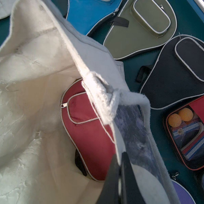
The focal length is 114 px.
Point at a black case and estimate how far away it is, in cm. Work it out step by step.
Pixel: (180, 74)
Edges: (167, 41), (187, 98)
Span in pixels = sqrt((187 - 167)**2 + (98 - 41)**2) = 60 px
True span ~ 18.4 cm
Distance from the camera = focal length * true span / span in pixels = 114 * 18.4 / 60 = 35.0 cm
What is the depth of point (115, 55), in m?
0.39
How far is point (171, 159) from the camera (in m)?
0.36
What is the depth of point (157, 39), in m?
0.39
